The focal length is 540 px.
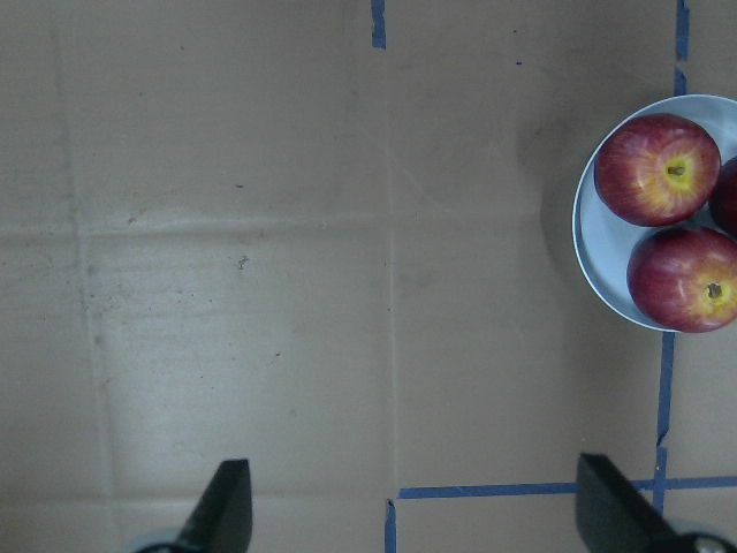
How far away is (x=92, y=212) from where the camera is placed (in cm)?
42.4

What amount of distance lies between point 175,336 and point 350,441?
0.170 m

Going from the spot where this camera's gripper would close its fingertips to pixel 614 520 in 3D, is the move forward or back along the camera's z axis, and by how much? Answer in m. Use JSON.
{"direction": "back", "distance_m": 0.038}

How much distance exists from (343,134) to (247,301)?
15.4 cm

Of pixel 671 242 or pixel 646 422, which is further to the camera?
pixel 646 422

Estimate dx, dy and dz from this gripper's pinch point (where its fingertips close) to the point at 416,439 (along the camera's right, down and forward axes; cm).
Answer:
(2.7, 7.9, 29.4)

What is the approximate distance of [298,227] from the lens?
42.6cm

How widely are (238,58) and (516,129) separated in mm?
220

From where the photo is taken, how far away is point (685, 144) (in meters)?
0.349

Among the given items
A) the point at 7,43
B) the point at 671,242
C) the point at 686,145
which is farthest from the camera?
the point at 7,43

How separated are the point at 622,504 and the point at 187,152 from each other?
388 millimetres

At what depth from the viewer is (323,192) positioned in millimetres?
422

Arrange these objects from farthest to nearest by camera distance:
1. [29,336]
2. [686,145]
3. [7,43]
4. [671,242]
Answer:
[29,336] > [7,43] > [671,242] > [686,145]

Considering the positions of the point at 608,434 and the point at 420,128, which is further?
the point at 608,434

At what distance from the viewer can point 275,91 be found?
16.15 inches

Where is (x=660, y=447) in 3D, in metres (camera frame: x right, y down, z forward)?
(0.249, 0.145, 0.457)

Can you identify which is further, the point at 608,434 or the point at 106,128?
the point at 608,434

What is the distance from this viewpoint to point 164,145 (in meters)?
0.416

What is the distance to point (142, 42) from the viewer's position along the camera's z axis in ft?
1.326

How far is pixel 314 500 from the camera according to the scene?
462 millimetres

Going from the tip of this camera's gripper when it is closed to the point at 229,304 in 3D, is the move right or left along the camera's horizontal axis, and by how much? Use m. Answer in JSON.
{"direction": "left", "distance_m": 0.127}

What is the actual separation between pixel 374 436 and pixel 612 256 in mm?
242

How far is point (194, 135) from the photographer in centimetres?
41.5

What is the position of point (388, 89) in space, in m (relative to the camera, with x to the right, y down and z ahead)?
(0.014, -0.145, 0.410)

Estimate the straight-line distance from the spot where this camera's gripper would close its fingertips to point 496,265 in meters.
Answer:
0.294

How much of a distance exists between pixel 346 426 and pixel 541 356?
6.85 inches

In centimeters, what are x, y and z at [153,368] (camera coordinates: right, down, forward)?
(-18.0, 7.5, 44.4)
